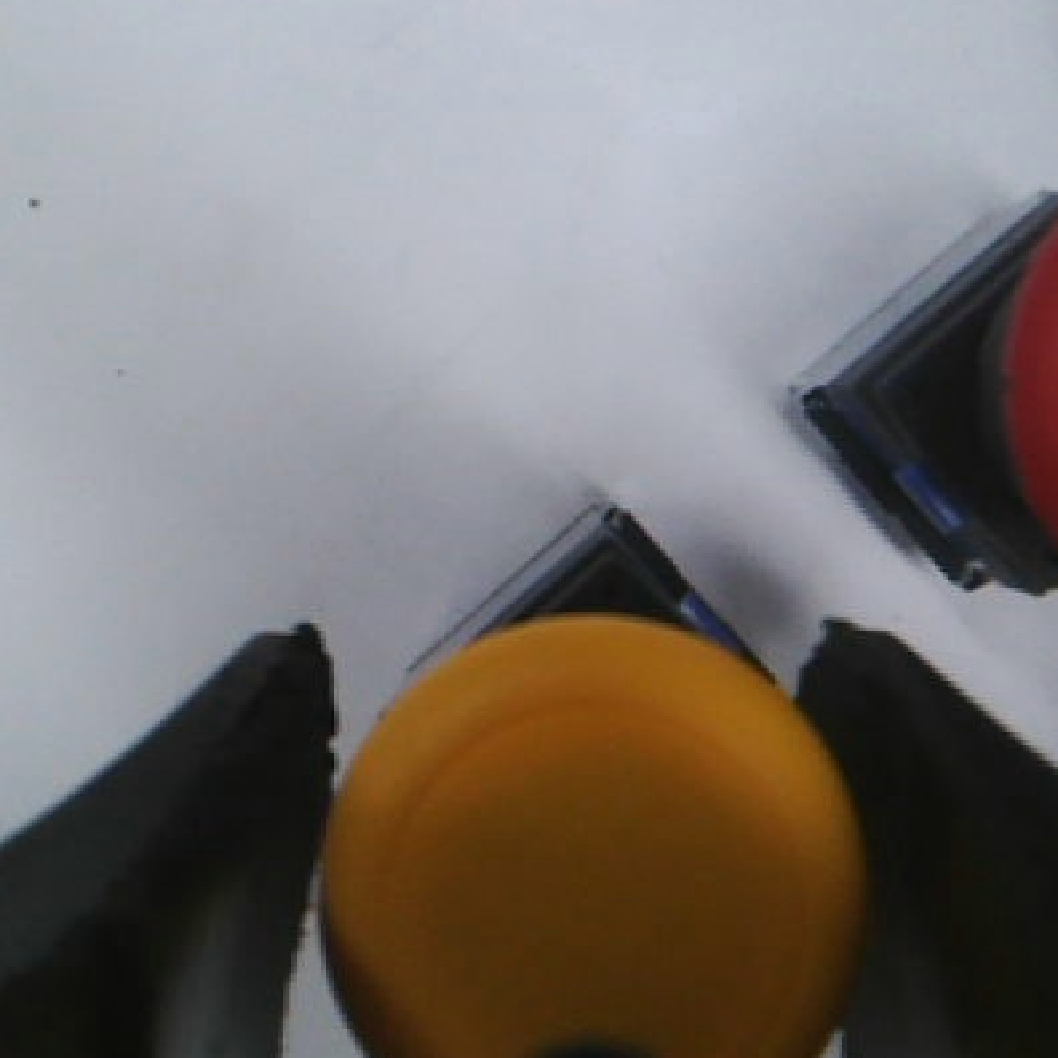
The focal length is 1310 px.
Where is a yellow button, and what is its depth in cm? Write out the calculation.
Position in the image: (599, 842)
Endpoints: (324, 866), (861, 866)
Span in the image = 861 - 324 = 537 px
Physical span ~ 3.8 cm
Distance from the camera = focal length * physical span / span in the image = 1310 * 3.8 / 537 = 9.3 cm
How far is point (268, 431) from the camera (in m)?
0.163
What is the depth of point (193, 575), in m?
0.163
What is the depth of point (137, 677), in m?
0.163
